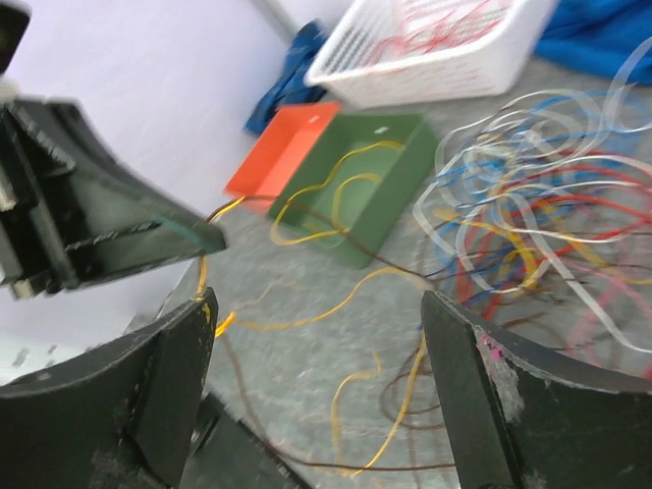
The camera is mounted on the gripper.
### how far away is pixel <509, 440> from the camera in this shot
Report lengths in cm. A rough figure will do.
8 centimeters from the camera.

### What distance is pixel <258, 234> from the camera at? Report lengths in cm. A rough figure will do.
Its depth is about 69 centimeters.

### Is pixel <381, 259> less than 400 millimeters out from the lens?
No

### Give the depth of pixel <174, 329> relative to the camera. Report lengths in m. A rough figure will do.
Depth: 0.11 meters.

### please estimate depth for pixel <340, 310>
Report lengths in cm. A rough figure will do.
That's 48 centimeters.

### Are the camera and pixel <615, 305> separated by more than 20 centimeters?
Yes

